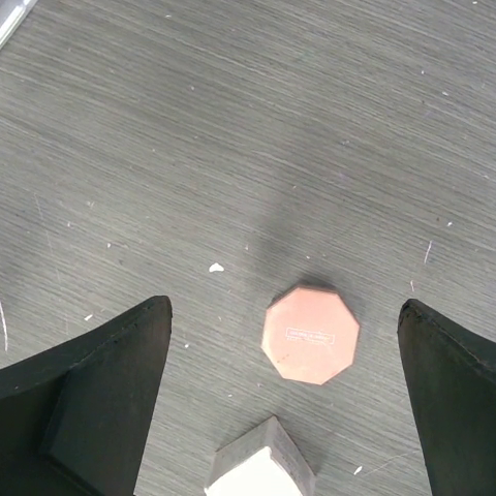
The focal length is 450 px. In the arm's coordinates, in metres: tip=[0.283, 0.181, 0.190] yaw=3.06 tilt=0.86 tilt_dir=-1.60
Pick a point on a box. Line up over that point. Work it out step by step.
Box: pixel (260, 465)
Going straight down, the gripper lands at: (301, 274)
Gap right in the picture ≈ -0.025 m
Gap up in the picture ≈ -0.121 m
Picture right, in the arm's axes = (cos(yaw), sin(yaw)) = (cos(3.06), sin(3.06)) = (-0.997, 0.082)
Picture up, in the arm's axes = (-sin(yaw), cos(yaw)) = (-0.082, -0.997)
Move = gap right × picture right + gap up × picture up = -0.025 × (-0.997, 0.082) + (-0.121) × (-0.082, -0.997) = (0.035, 0.119) m
Goal = tip + move = (0.283, 0.181) + (0.035, 0.119) = (0.318, 0.300) m
Distance to move = √(0.035² + 0.119²) = 0.124 m
Lined up before moving (within 0.02 m)? 0.124 ≥ 0.02, so no
